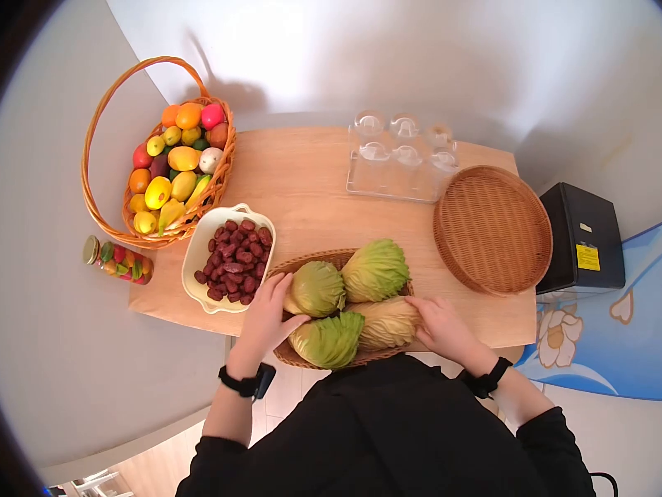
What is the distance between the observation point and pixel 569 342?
2.063 ft

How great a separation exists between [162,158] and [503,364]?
2.964ft

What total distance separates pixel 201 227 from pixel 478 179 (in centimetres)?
74.2

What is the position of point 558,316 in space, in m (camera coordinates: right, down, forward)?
(0.957, 0.286, 0.727)

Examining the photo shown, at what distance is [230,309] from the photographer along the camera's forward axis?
0.521m

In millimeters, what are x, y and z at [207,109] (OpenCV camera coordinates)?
(-352, -383, 569)

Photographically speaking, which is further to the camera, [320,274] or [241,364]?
[320,274]

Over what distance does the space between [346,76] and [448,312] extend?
72.0 cm

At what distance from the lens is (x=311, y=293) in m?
0.427

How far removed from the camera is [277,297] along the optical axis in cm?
42.3

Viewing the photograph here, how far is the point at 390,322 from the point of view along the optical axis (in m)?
0.417

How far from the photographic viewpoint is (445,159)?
0.459 meters

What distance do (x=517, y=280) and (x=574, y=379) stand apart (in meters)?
0.614

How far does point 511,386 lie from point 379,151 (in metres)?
0.492

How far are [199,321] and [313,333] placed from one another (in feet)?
1.236

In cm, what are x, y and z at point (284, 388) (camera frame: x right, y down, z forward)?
(-27.7, 77.4, 125.2)

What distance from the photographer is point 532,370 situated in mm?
828

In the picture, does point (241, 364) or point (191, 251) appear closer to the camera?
point (241, 364)

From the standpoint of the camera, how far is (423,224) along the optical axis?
23.71 inches

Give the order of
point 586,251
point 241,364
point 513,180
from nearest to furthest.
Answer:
1. point 241,364
2. point 586,251
3. point 513,180

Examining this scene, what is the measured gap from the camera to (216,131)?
56.2 cm

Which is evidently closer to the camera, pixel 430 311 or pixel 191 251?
pixel 430 311

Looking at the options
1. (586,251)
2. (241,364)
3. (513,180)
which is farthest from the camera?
(513,180)
